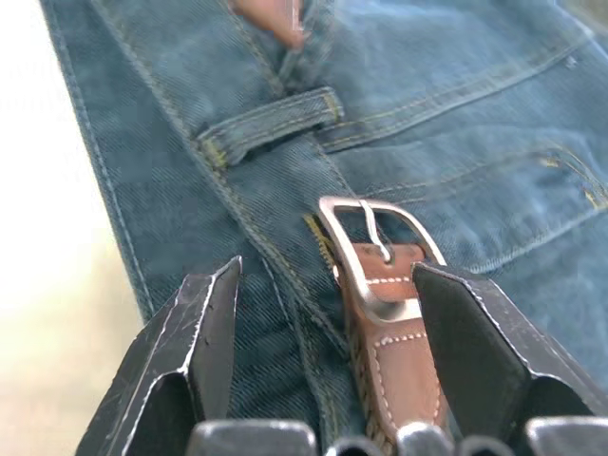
Operator: Would the buckle at <375, 243> be farther from the viewpoint than the spot at <495, 28>? Format: JSON
Robot: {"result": false}
Operator: From this vantage point, how far off is the spot at <199, 269>? Use centimetres. Format: JSON
Robot: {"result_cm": 8.5}
Operator: Tell me how far into the scene the spot at <475, 94> sits, measured from the camera. Use centimetres. Format: JSON
Robot: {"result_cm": 17.4}
Operator: Compute the depth of the spot at <224, 158> in camera coordinates. Use centimetres. Format: JSON
Robot: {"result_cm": 12.1}
Operator: I'd like the distance from the camera to the spot at <476, 166>. Use centimetres. Format: JSON
Robot: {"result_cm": 15.8}
